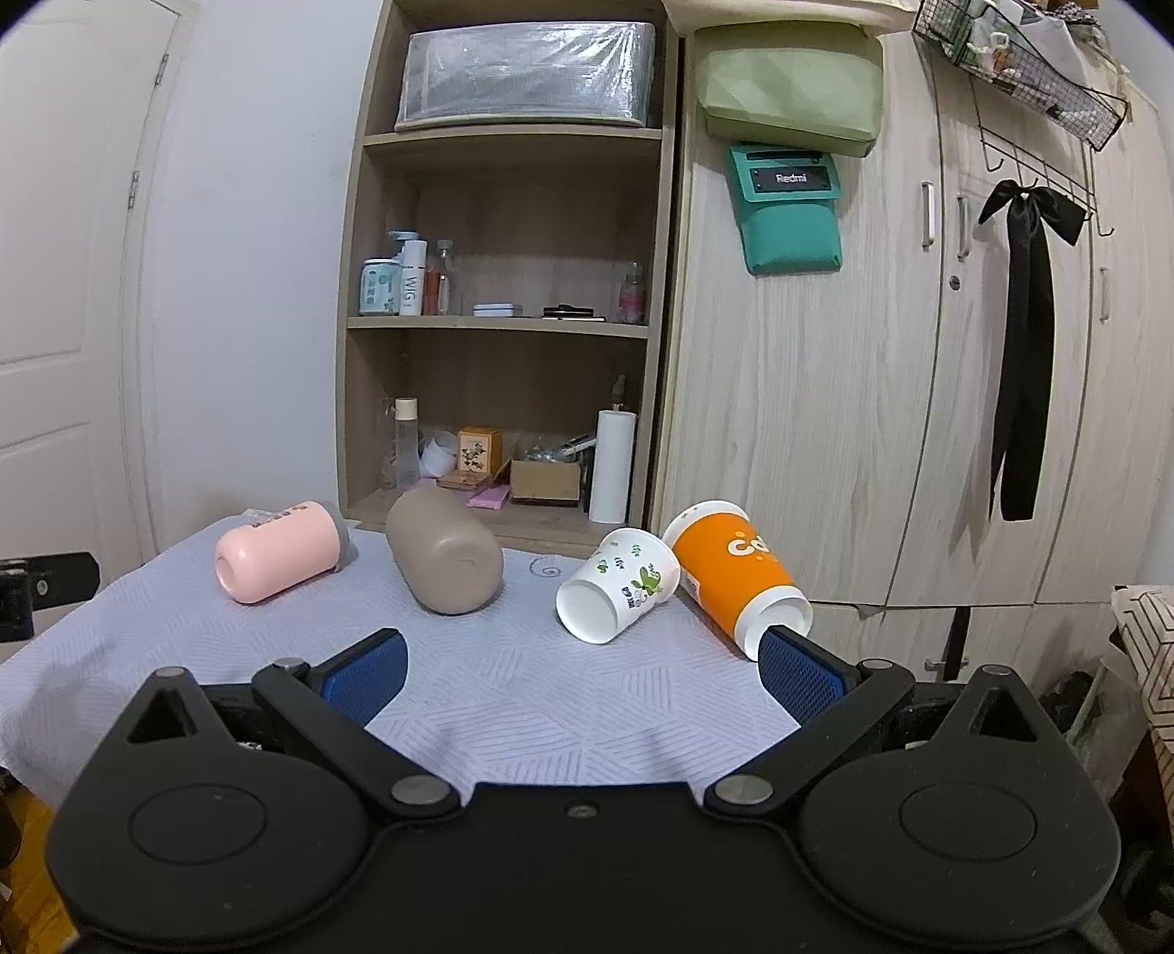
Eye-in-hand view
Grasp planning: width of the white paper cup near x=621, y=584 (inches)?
I'd put it at 2.3 in.
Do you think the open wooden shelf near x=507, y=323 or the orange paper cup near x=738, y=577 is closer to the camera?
The orange paper cup sits closer.
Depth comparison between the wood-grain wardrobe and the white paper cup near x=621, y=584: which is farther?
The wood-grain wardrobe is farther.
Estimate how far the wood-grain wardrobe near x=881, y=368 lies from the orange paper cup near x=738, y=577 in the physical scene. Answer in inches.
18.7 in
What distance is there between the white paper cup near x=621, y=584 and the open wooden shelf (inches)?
The distance is about 20.4 in.
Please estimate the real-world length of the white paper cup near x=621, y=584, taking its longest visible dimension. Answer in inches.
Around 4.0 in, longest side.
